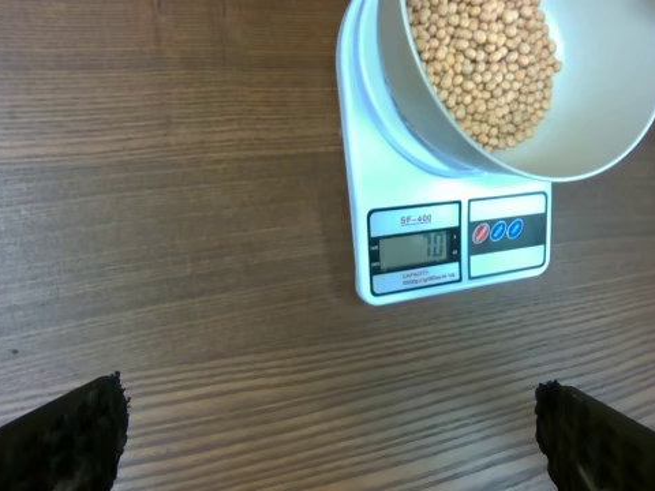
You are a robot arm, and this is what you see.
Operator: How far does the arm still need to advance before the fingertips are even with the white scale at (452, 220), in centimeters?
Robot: 19.7 centimeters.
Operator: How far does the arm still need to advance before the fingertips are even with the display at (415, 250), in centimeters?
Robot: 18.3 centimeters.
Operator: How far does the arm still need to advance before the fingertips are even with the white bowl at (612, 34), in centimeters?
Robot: 21.7 centimeters.
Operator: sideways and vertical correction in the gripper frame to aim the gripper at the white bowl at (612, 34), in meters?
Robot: 0.159 meters right / 0.071 meters up.
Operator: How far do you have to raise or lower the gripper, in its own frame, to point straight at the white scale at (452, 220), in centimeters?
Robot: 4.0 centimeters down.
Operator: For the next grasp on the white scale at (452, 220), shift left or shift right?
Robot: Right.
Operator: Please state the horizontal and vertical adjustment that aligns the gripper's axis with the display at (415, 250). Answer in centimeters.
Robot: 4.7 centimeters right / 5.5 centimeters down.
